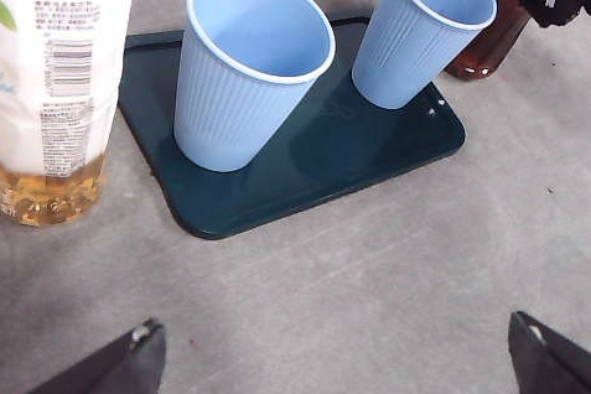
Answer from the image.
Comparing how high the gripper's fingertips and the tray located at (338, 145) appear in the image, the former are lower.
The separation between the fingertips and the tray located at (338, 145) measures 0.315 metres.
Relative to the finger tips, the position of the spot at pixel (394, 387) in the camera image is lower.
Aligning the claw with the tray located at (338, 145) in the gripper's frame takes 0.001 metres to the left and 0.043 metres down.
